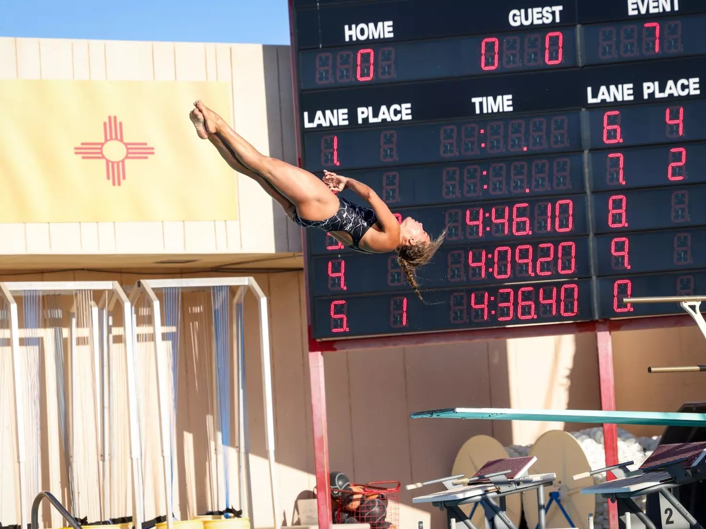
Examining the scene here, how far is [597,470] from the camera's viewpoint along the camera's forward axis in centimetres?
1198

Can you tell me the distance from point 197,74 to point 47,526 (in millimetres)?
3886

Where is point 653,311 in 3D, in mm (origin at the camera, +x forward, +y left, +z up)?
(14587, -1981, -312)

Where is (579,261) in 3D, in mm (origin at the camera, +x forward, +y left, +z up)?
(14458, -1477, 21)

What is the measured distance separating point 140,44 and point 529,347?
5.32 metres

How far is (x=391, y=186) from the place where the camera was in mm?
14596

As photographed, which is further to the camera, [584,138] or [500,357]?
[500,357]

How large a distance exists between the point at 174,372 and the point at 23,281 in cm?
189

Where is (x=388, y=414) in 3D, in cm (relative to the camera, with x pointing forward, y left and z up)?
(1928, -31, -131)

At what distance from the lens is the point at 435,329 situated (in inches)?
577

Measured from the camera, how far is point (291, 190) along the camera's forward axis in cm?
1002

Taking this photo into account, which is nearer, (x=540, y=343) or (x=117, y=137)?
(x=117, y=137)

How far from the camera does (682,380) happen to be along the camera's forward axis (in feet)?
63.8

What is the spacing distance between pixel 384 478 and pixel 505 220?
5190mm

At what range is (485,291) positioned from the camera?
48.0ft

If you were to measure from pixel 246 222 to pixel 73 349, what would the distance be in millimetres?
1638

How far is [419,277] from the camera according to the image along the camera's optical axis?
47.8 feet

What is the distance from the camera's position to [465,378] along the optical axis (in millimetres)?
19587

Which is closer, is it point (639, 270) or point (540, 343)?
point (639, 270)

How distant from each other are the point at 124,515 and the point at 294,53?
3825 mm

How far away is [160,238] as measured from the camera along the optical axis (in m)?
16.1
